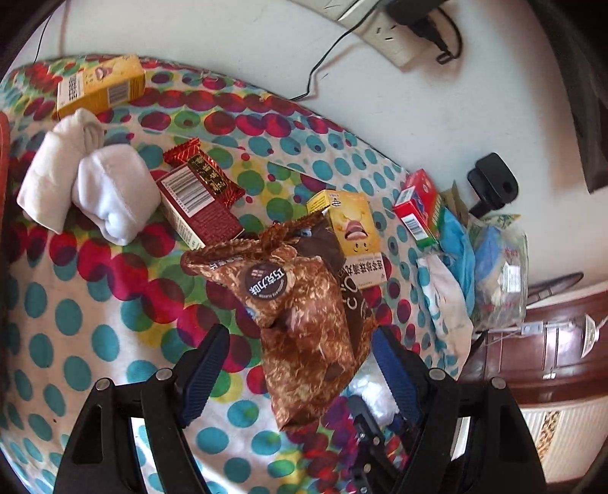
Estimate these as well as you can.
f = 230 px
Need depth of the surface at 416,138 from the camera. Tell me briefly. The camera depth at the surface at 416,138 is 271 millimetres.
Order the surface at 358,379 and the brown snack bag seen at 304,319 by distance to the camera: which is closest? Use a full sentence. Comparing the surface at 358,379 with the brown snack bag seen at 304,319, the nearer to the camera is the brown snack bag seen at 304,319.
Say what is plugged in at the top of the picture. A black plug in a power strip.
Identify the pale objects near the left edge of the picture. They are rolled-up white socks.
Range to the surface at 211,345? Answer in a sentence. The distance between the camera and the surface at 211,345 comes out to 86 millimetres.
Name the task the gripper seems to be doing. Picking up a brown snack bag.
